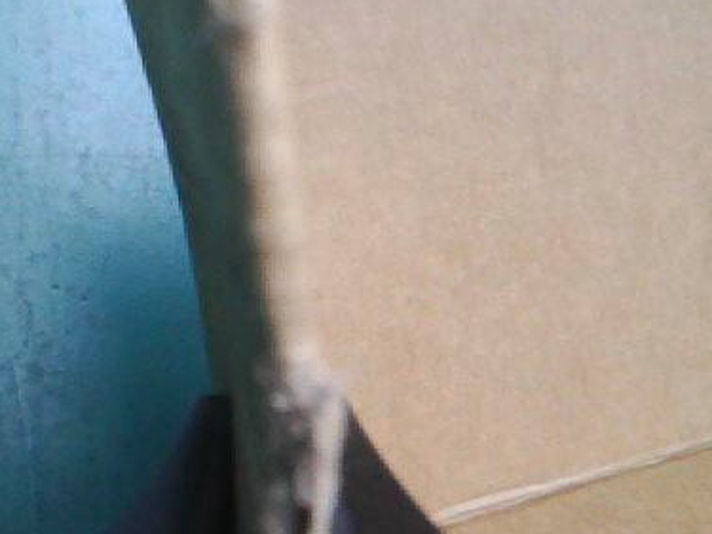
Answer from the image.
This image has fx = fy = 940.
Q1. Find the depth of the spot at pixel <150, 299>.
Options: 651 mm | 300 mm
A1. 300 mm

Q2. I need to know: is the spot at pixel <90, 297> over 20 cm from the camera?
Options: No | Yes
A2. Yes

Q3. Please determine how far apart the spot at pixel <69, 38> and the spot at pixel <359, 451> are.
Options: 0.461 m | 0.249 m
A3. 0.249 m

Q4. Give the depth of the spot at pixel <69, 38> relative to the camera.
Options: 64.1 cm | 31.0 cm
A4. 31.0 cm

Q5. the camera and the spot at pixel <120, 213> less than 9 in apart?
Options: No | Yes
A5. No

